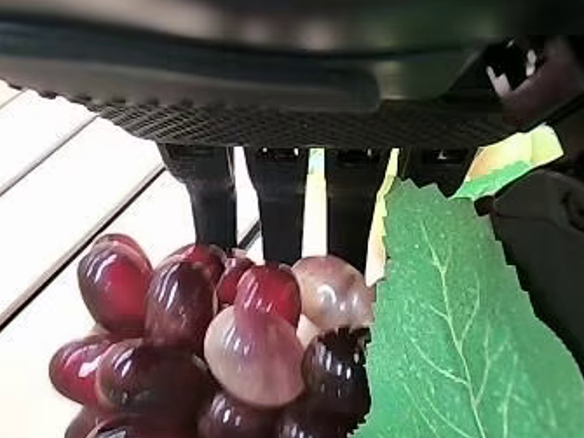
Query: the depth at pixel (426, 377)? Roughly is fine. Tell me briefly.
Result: Pixel (426, 377) sits 3 inches from the camera.
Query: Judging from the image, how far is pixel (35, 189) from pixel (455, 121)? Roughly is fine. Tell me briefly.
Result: distance from pixel (35, 189) to pixel (455, 121) is roughly 8 inches
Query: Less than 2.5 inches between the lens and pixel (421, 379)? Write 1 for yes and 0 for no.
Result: 0
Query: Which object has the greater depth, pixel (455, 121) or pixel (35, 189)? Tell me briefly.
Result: Seen from the camera, of pixel (455, 121) and pixel (35, 189) the further one is pixel (35, 189).
